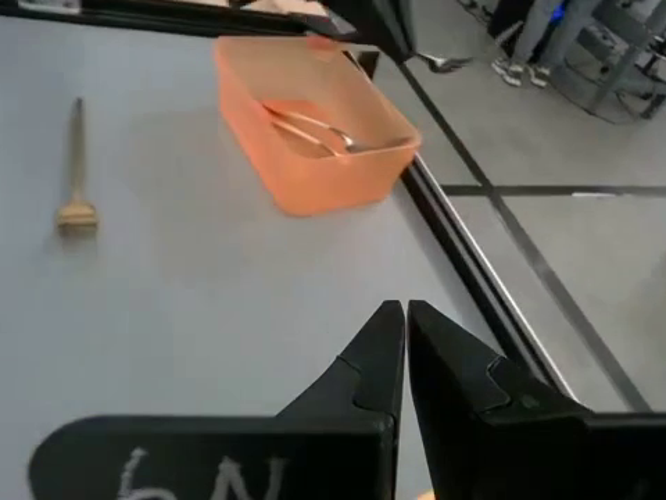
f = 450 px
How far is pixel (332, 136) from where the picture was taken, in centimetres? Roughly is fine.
That's 46 cm.
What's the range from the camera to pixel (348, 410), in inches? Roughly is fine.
That's 2 in.
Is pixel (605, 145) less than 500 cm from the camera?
yes
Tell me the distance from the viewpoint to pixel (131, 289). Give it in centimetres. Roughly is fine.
It's about 30 cm away.
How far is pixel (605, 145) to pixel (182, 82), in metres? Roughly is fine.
Around 2.76 m, point to point.
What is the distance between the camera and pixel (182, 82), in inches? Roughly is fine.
19 in or so.
